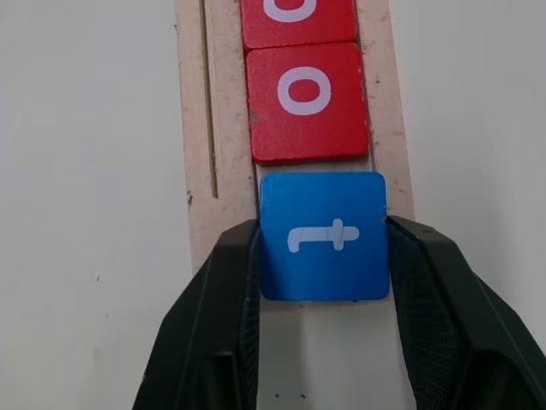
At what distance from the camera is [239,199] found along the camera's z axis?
11.0 cm

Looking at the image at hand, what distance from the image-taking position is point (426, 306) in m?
0.071

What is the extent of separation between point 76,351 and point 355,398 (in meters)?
0.081

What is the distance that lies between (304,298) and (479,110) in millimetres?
80

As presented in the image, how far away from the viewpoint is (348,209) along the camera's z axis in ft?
0.309

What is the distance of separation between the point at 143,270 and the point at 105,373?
0.032m

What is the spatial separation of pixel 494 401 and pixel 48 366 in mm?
117

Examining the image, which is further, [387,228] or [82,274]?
[82,274]

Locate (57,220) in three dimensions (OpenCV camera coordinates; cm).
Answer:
(-6.6, 0.5, 12.2)

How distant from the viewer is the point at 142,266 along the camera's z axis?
11.8 cm

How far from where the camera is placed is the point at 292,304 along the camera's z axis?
10.9 centimetres

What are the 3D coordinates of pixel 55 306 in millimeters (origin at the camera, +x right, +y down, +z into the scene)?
(-65, 30, 119)

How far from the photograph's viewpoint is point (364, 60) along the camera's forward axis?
11.4 cm

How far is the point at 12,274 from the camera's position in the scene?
4.76 inches

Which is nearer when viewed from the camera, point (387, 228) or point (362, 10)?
point (387, 228)

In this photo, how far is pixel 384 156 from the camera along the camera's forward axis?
0.112m

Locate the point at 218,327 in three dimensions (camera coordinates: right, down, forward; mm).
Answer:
(-9, 20, 64)

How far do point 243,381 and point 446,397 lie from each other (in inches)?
1.33

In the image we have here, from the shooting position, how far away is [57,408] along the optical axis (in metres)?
0.116

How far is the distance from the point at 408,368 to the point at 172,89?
9.9cm
